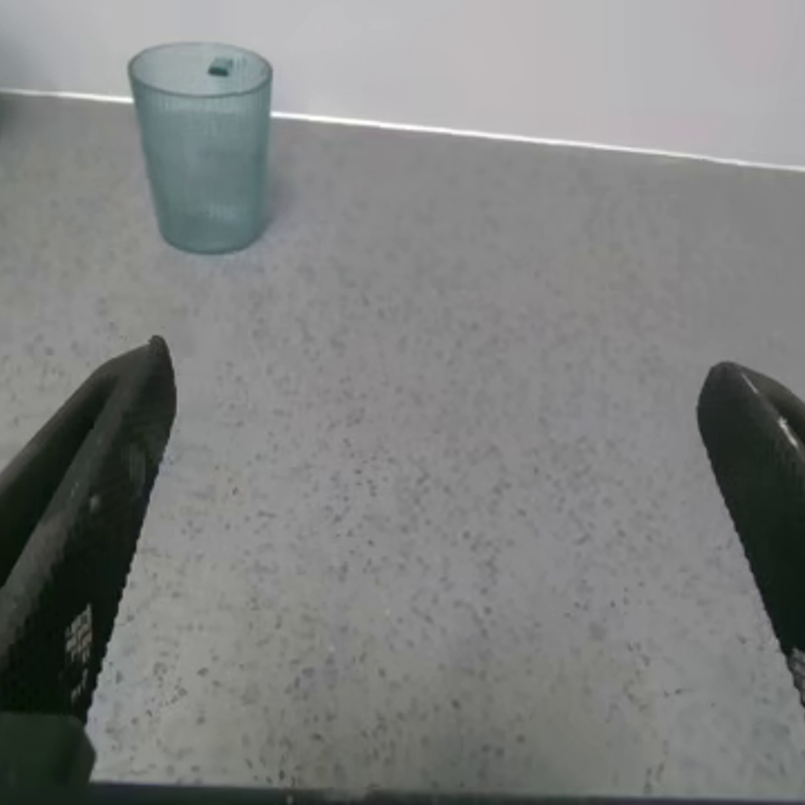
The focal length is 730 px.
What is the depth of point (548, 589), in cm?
32.2
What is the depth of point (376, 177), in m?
0.579
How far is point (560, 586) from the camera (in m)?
0.324
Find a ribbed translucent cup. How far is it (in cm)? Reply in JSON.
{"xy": [188, 157], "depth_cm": 43.2}
